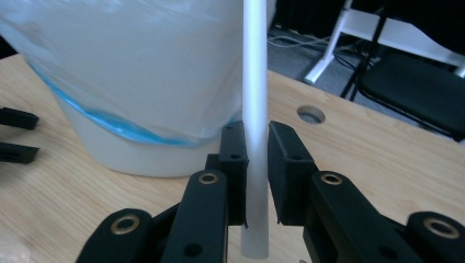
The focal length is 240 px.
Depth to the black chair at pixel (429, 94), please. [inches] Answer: Approximately 31.6 inches.
